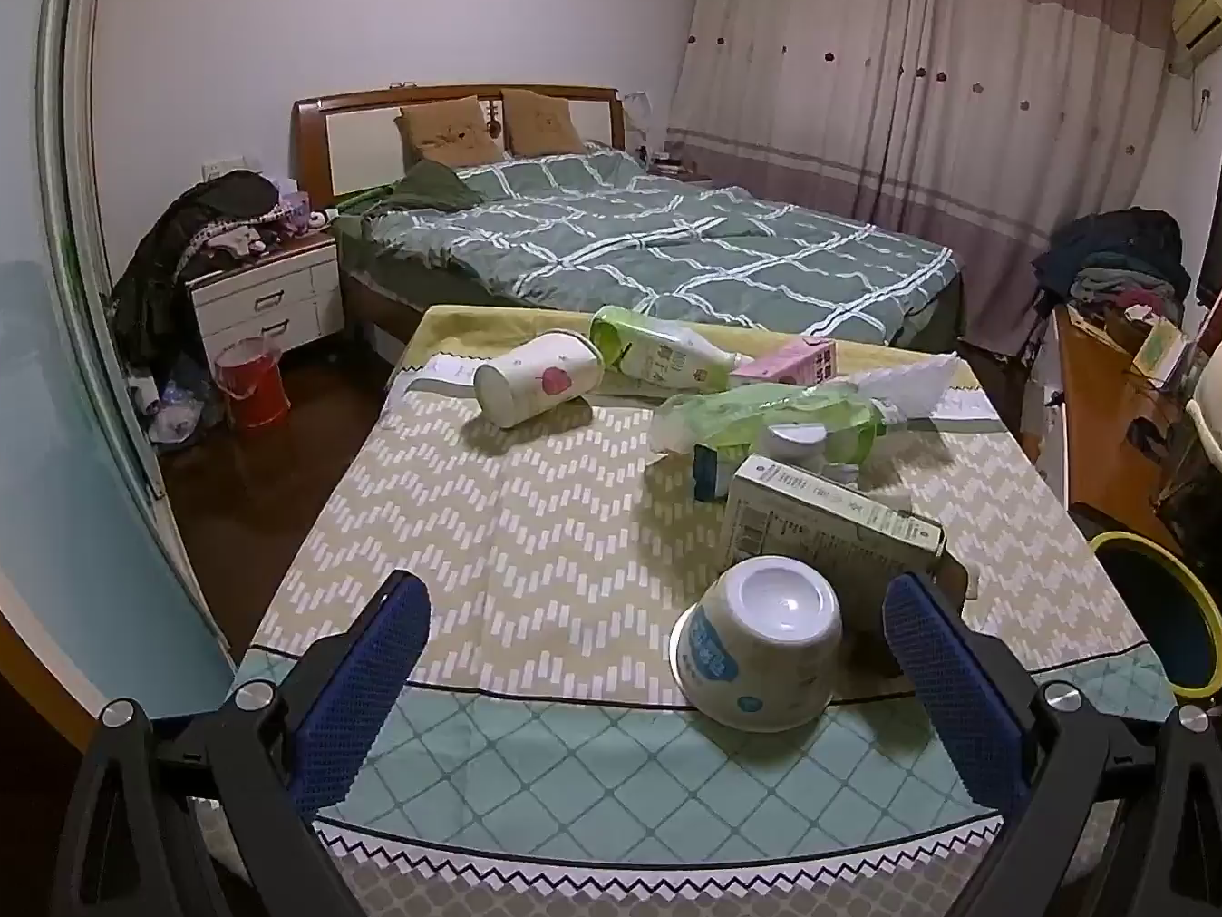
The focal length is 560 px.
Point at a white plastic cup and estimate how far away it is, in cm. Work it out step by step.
Pixel: (550, 370)
Endpoints: (480, 403), (595, 349)
Size in pixels = √((595 − 480)² + (403 − 349)²) = 127 px
True size ≈ 10.6 cm
Distance = focal length × true size / size in pixels = 560 × 10.6 / 127 = 46.7 cm
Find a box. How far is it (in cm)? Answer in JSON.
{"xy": [781, 509], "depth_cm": 29.6}
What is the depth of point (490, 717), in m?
0.241
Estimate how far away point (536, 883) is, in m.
0.172
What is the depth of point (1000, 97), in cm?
223.4
